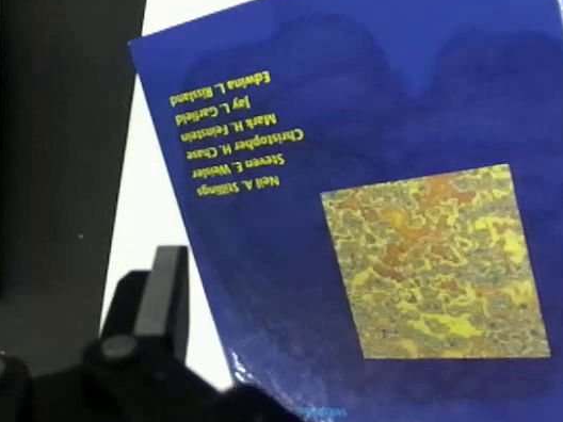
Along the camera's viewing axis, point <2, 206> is 44.3 cm out.
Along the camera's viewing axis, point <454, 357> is 29.1 cm out.
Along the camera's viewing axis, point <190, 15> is 34.0 cm out.
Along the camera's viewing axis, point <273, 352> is 33.4 cm out.
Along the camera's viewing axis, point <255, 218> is 31.4 cm out.
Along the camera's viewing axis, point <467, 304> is 28.2 cm out.
